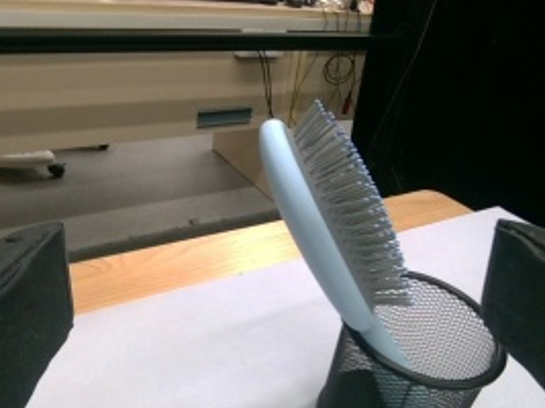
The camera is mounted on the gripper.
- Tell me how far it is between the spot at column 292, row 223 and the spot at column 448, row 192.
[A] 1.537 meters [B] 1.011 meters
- A
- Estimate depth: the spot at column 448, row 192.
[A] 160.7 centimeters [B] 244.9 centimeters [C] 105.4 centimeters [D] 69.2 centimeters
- A
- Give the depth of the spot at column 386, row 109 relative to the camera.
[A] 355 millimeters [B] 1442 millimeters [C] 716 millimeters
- B
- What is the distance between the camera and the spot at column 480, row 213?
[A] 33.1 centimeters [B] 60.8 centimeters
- B
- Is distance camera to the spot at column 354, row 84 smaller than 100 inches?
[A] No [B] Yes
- B
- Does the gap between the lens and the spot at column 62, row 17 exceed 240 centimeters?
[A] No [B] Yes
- A
